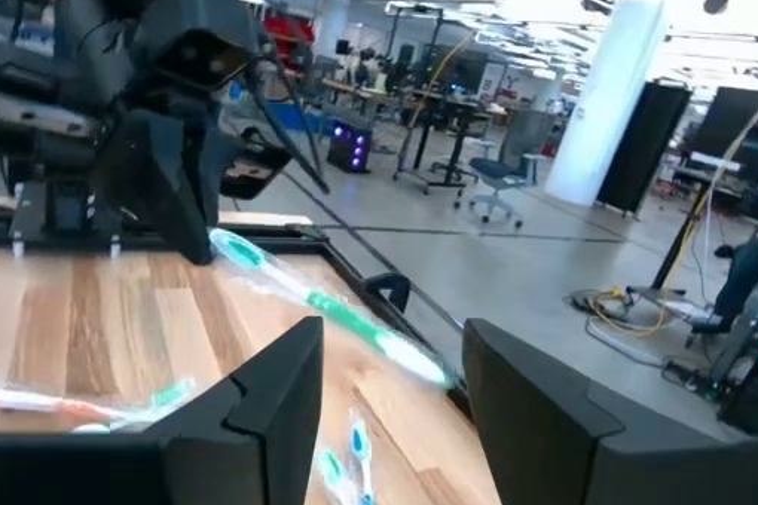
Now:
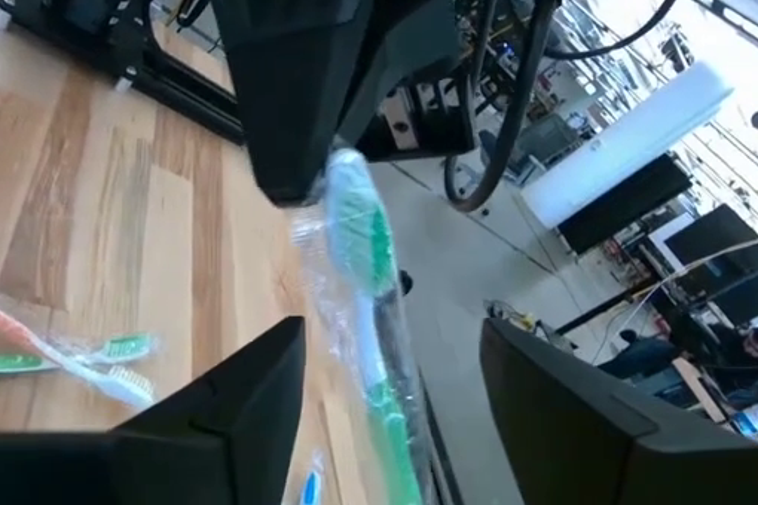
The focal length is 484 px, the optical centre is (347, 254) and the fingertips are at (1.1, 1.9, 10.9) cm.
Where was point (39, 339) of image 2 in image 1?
[103, 409]
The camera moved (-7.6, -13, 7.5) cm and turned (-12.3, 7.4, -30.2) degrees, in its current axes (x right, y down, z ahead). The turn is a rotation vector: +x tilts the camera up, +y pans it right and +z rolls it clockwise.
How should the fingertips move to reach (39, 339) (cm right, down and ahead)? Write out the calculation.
Same point in image 1: (103, 409)
Lens distortion: small
Without the rotation = (103, 409) rotated by (12.3, -7.4, 30.2) degrees = (4, 145)
Disparity in y = 145 − 339 = -194 px
Pixels from centre = 145 − 254 = -109 px
Depth = (focal length × move down − pixels from centre × move ahead) / disparity = (484 × (-13) − (-109) × 7.5) / (-194) = (-6292 − (-817.5)) / (-194) = -5474.5 / (-194) = 28.2 cm
Right of the camera ≈ -18.2 cm
Down from the camera ≈ 5.0 cm
Offset = (right, down, depth) − fingertips = (-18.2, 5.0, 28.2) − (1.1, 1.9, 10.9) = (-19.3, 3.1, 17.3) cm
Would closing now pinch that exact spot? no
